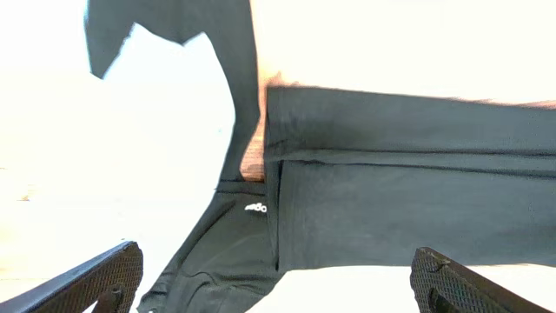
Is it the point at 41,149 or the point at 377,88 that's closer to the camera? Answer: point at 377,88
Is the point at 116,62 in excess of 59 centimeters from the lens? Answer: No.
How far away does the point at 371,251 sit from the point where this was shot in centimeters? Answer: 34.7
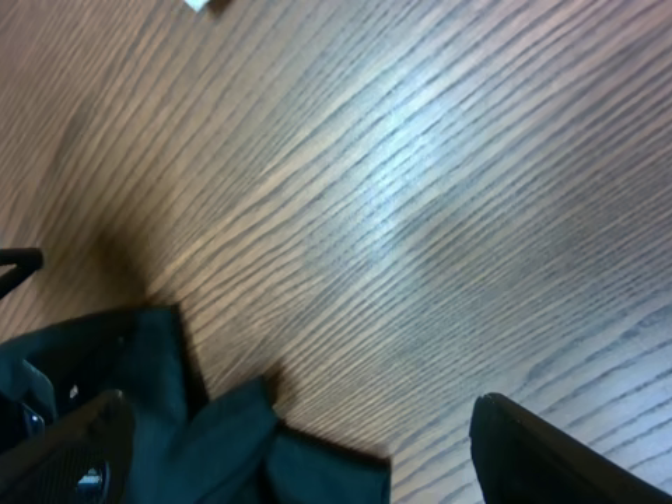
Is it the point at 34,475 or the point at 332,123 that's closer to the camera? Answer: point at 34,475
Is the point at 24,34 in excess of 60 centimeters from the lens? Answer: No.
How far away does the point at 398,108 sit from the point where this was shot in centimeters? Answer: 22.7
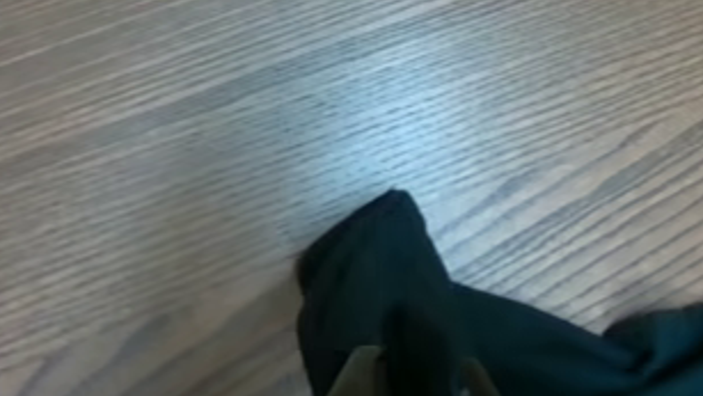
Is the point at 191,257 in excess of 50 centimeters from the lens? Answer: No.
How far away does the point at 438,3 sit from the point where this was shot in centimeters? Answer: 37.1
